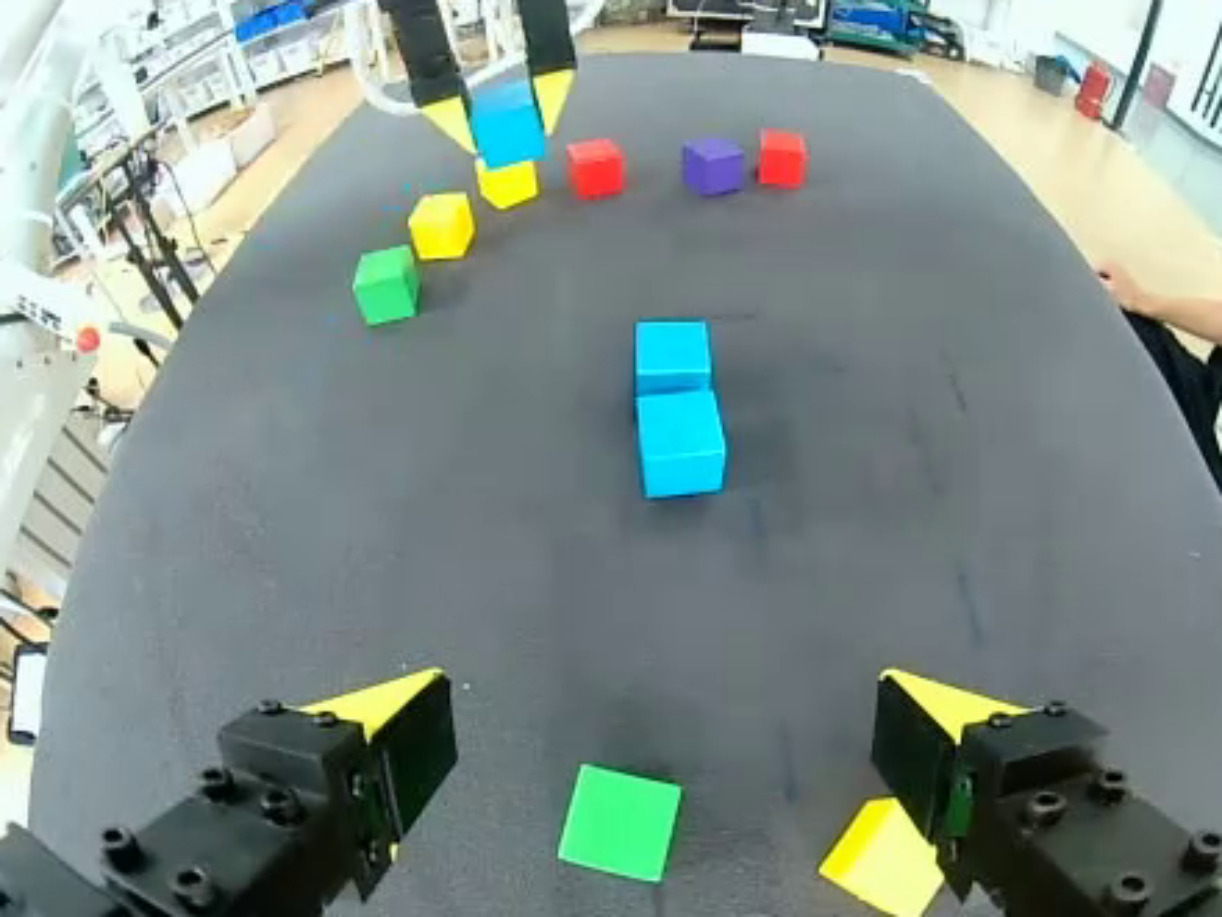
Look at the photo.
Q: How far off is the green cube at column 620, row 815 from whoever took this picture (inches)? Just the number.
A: 5.6
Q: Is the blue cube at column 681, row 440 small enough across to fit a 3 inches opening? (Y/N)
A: Y
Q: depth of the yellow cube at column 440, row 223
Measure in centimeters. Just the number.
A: 30.4
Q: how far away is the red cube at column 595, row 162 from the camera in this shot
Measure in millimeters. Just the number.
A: 342
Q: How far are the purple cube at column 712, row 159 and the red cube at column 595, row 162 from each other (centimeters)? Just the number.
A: 7.6
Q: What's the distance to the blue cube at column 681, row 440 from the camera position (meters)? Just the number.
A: 0.216
